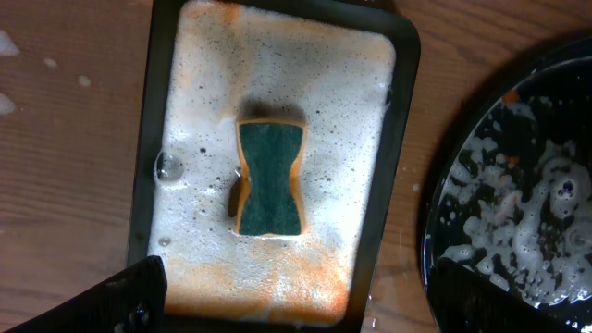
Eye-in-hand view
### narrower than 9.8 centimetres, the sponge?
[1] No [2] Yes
[2]

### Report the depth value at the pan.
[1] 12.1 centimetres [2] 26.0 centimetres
[2]

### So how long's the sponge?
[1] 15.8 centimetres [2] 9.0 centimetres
[2]

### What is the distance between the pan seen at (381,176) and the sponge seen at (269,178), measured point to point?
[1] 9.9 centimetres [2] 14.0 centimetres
[1]

